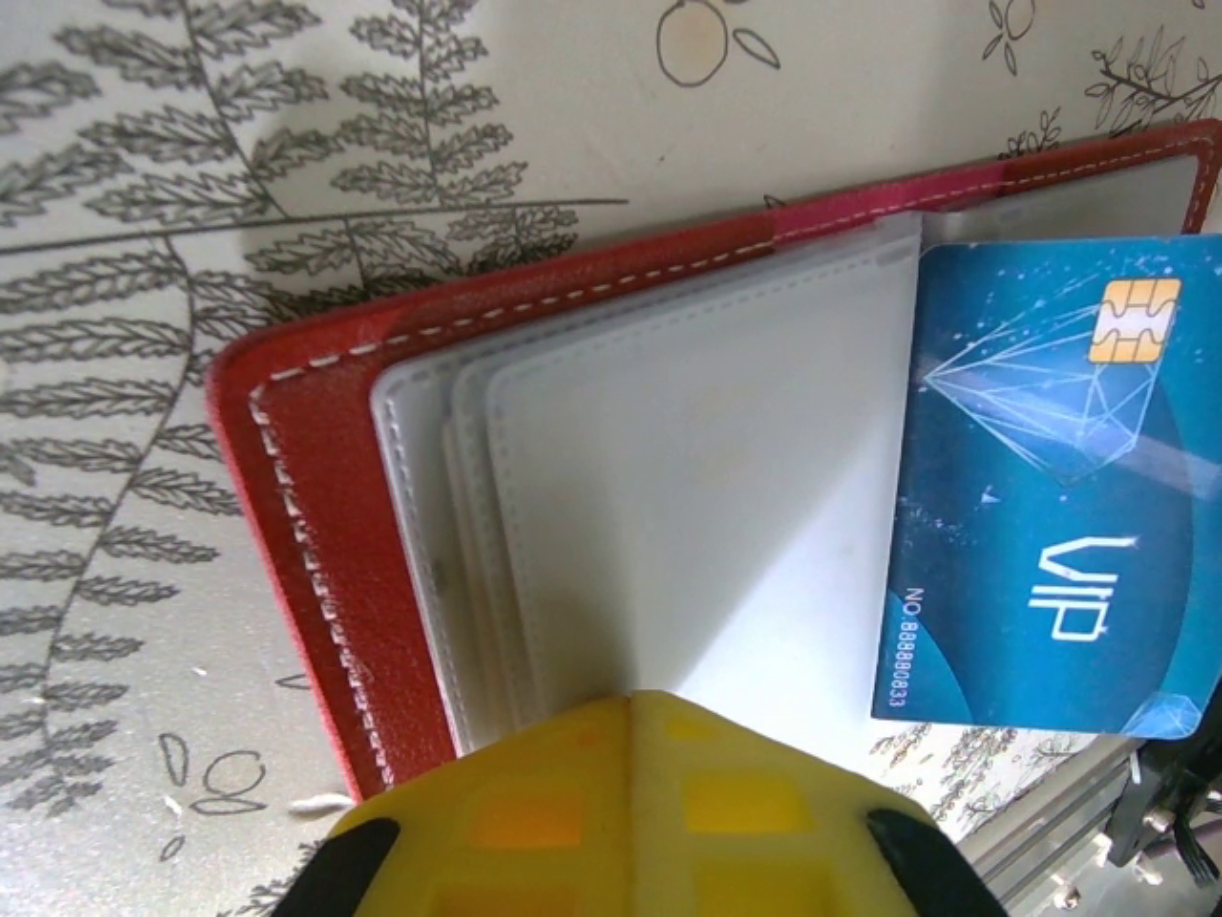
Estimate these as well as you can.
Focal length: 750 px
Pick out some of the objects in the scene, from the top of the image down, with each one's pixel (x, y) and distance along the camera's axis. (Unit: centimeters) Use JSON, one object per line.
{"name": "red leather card holder", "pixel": [294, 423], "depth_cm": 6.2}
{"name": "blue VIP card", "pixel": [1056, 549], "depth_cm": 10.4}

